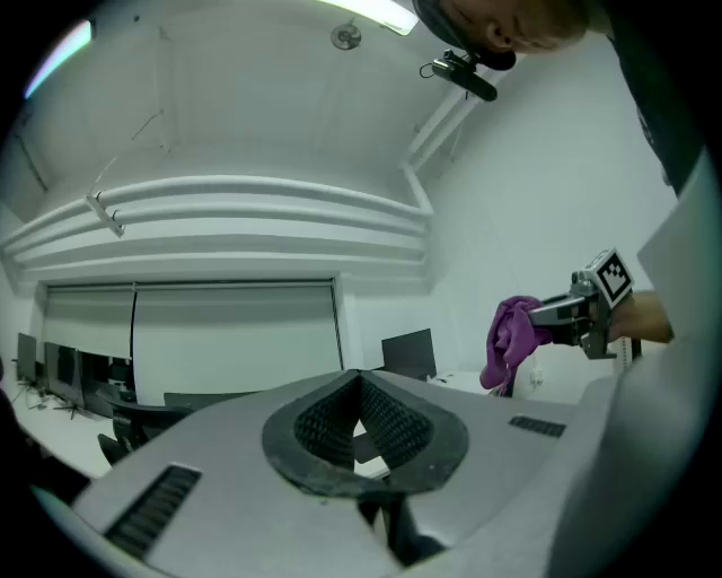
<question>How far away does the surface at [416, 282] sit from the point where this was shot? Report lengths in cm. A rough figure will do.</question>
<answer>174 cm</answer>
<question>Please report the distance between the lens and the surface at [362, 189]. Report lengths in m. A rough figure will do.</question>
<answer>1.80 m</answer>
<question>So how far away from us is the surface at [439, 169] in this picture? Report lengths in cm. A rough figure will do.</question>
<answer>167 cm</answer>
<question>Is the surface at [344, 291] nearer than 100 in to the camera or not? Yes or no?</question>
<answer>yes</answer>
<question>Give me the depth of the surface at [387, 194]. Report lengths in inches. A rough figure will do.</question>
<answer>76 in</answer>
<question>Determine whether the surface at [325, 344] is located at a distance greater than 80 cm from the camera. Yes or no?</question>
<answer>yes</answer>
